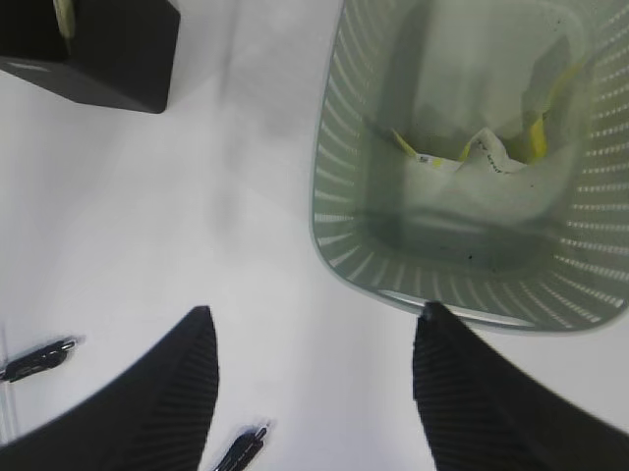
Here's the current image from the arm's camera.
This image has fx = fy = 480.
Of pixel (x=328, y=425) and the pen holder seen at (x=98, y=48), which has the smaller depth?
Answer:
It looks like the pen holder seen at (x=98, y=48) is nearer.
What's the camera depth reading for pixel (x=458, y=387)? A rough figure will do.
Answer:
Its depth is about 9 cm.
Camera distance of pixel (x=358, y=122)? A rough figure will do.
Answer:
About 29 cm.
